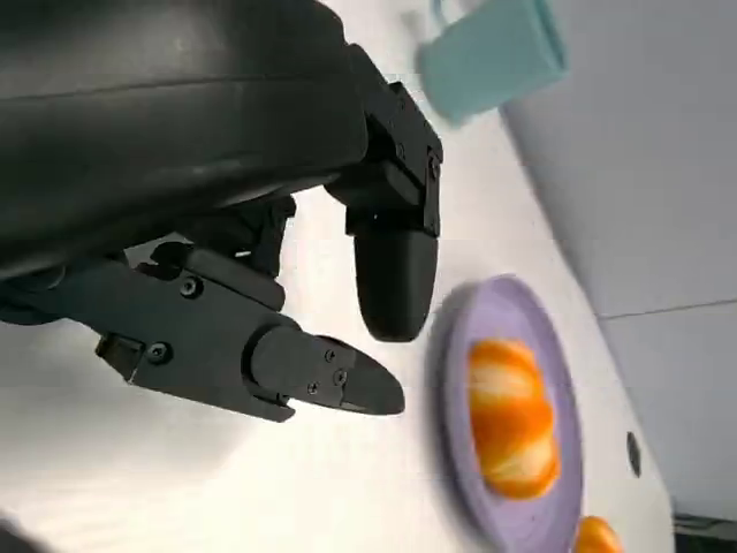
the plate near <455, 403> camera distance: 25.0 cm
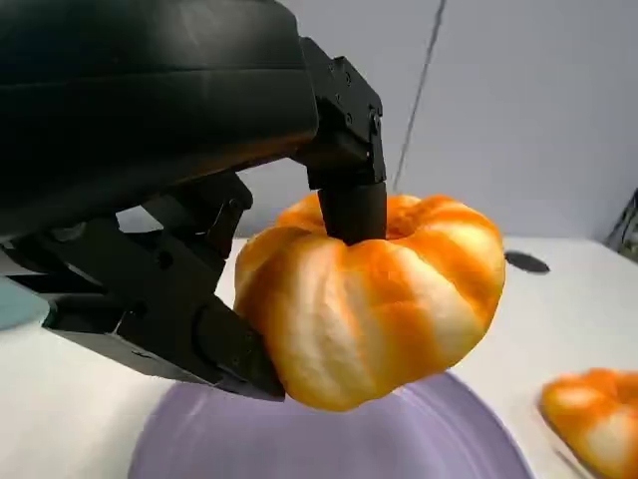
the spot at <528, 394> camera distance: 28.2 cm
